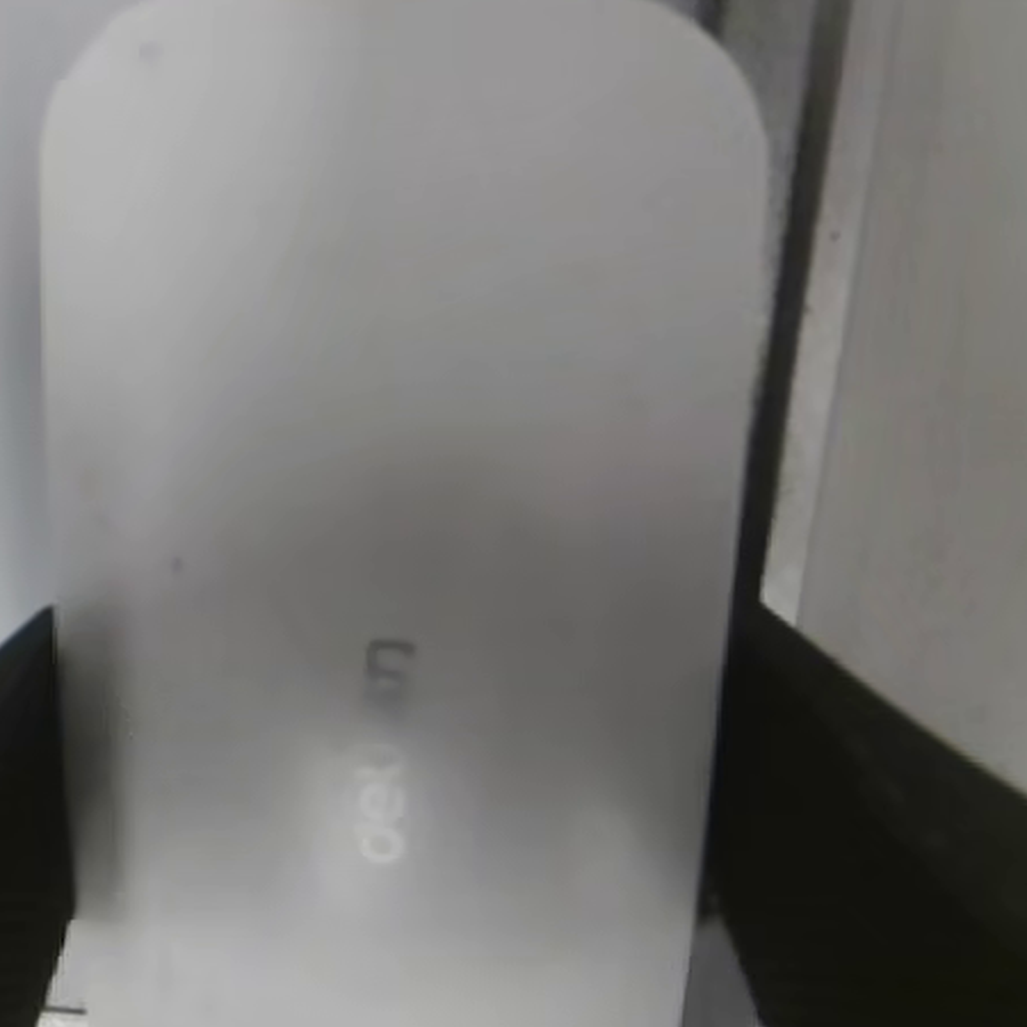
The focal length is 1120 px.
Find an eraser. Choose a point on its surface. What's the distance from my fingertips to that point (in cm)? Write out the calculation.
Where the fingertips would meet: at (394, 674), depth ~ 12.1 cm
Eraser: at (400, 459), depth ~ 9.5 cm
Forward = object depth - fingertip depth = 9.5 - 12.1 = -2.6 cm
Right of the fingertips ~ 0.1 cm
Down from the fingertips ~ -2.4 cm
Total distance = sqrt(forward**2 + right**2 + down**2) = sqrt((-2.6)**2 + 0.1**2 + (-2.4)**2) = 3.5 cm
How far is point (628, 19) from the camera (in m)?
0.09
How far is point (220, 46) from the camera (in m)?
0.09
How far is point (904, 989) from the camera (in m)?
0.08
